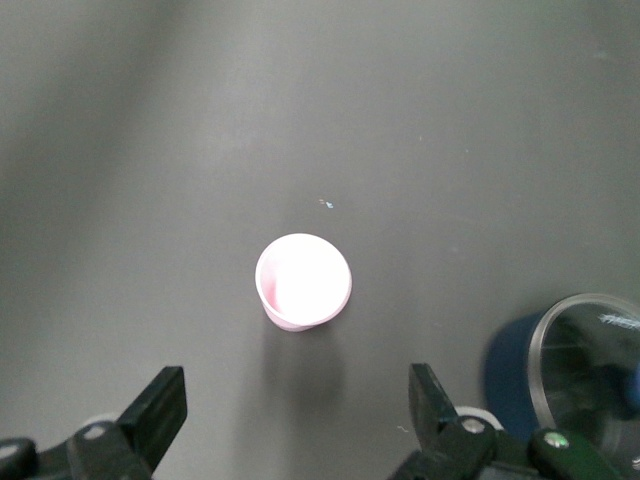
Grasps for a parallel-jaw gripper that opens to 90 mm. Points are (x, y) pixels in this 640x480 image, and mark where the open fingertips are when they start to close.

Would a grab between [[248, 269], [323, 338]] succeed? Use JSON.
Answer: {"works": true}

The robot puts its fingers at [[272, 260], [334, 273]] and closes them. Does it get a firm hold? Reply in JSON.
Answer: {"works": false, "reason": "too_narrow"}

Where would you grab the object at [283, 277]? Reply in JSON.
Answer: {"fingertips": [[252, 273], [340, 315]]}

